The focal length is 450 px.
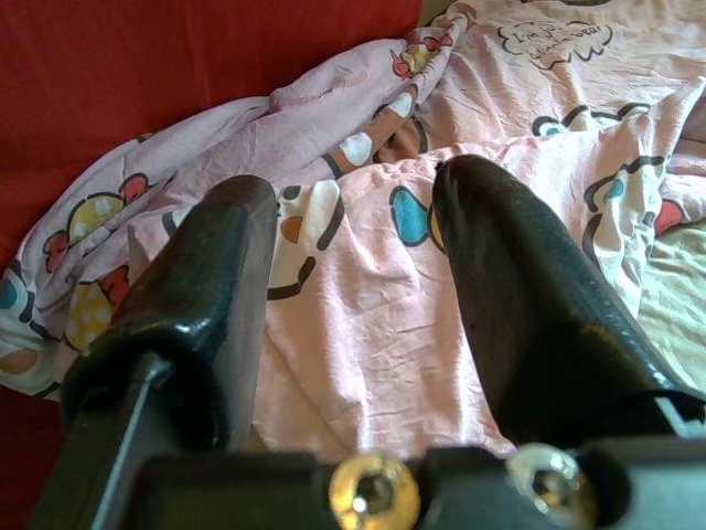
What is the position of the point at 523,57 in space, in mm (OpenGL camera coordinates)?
(248, 295, -630)

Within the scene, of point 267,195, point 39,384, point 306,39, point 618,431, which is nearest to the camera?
point 618,431

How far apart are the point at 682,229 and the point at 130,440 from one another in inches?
22.32

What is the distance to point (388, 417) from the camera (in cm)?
34.5

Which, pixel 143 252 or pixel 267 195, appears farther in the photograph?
pixel 143 252

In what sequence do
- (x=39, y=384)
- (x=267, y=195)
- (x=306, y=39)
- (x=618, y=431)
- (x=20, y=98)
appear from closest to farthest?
(x=618, y=431) < (x=267, y=195) < (x=20, y=98) < (x=39, y=384) < (x=306, y=39)

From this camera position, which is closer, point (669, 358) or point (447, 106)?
point (669, 358)

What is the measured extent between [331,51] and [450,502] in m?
0.62

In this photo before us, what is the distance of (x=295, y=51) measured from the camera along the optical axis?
535mm

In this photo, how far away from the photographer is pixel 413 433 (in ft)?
1.12

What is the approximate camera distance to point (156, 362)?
63 millimetres

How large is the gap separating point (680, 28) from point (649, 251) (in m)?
0.47

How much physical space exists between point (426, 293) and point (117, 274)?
0.28 meters

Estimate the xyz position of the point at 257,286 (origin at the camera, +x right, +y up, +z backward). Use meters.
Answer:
(-0.017, -0.004, -0.078)

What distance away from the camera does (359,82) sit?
535 millimetres

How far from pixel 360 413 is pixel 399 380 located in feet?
0.14

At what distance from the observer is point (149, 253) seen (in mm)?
368

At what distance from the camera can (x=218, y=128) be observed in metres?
0.51

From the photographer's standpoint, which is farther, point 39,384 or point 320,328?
point 39,384

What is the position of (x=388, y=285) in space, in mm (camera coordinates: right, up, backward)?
(31, -19, -368)

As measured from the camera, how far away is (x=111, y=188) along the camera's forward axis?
44.0 cm

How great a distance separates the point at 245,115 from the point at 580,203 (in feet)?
1.28

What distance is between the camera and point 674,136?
452 millimetres
